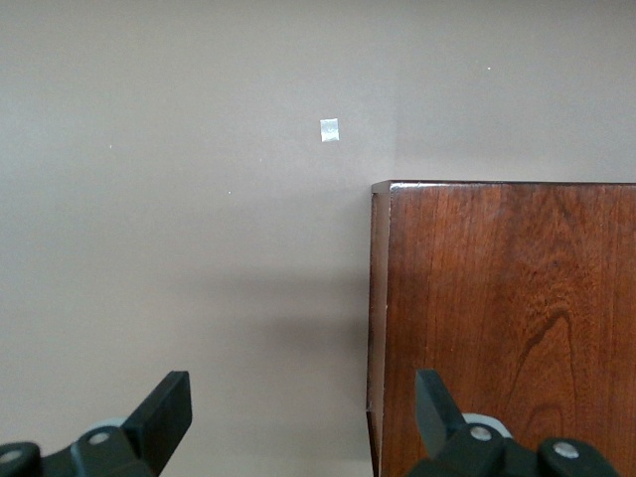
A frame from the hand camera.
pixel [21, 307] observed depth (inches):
22.8
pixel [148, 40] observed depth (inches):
20.6
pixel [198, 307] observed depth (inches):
22.4
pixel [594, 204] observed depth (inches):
12.9
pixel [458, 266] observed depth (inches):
13.3
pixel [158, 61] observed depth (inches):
20.7
